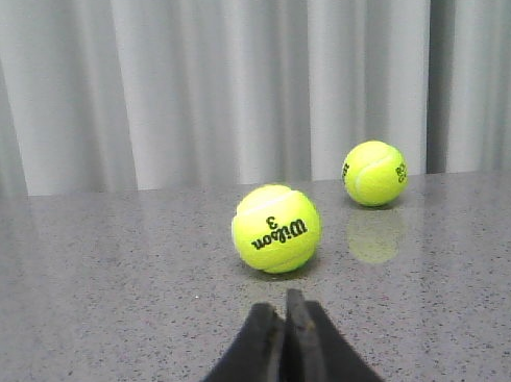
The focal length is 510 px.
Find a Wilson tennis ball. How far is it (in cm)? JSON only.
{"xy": [373, 167], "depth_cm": 51.0}
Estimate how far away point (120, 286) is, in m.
0.394
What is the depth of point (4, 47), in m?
0.600
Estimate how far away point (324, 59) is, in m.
0.617
